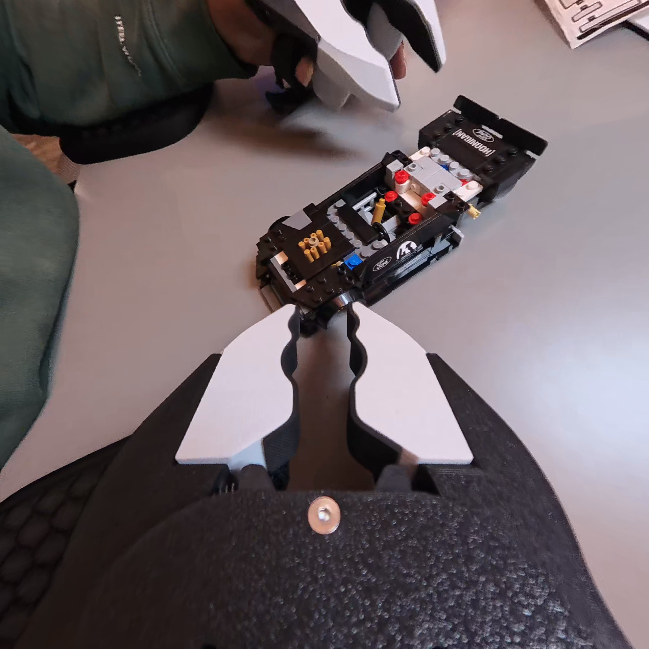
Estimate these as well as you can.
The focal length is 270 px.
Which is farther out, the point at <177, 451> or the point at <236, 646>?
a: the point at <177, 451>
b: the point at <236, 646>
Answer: a: the point at <177, 451>
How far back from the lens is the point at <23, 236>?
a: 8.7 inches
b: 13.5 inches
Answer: a: 8.7 inches
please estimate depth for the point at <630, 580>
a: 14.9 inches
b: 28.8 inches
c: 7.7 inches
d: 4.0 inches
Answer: d: 4.0 inches
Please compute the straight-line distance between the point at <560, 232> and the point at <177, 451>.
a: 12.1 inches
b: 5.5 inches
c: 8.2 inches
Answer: c: 8.2 inches
